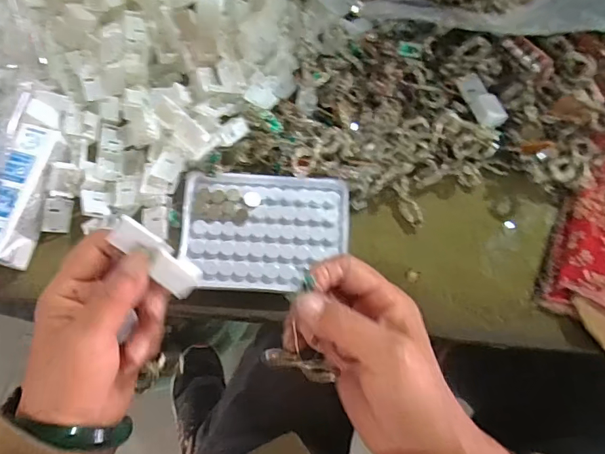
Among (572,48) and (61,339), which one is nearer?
(61,339)

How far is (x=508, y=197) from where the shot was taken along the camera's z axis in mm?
403

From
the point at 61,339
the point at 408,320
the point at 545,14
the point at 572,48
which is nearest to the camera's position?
the point at 61,339

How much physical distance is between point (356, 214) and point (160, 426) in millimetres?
812

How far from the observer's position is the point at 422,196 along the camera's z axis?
0.394m

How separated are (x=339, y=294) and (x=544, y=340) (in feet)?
0.621

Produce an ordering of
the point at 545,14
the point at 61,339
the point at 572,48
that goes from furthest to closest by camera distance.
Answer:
the point at 572,48
the point at 545,14
the point at 61,339

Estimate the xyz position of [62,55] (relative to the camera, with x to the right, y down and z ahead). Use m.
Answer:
(-0.206, -0.147, 0.376)

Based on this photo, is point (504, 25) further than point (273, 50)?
No

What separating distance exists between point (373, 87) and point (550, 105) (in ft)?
0.457

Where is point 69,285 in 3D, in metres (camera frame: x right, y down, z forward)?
(-0.133, 0.033, 0.251)

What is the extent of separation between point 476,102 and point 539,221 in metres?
0.110

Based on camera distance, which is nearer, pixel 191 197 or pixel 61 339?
pixel 61 339

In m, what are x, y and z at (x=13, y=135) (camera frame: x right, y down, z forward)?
(-0.217, -0.069, 0.325)

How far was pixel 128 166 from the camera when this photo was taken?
37.7 cm

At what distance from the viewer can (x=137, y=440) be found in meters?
0.950

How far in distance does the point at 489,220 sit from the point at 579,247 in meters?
0.066

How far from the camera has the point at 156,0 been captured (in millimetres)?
379

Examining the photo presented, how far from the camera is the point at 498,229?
1.270 feet

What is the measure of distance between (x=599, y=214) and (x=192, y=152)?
0.325 metres

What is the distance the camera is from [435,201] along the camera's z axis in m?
0.390

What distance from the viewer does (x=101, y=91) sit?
37.0 cm

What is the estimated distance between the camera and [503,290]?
37.4cm
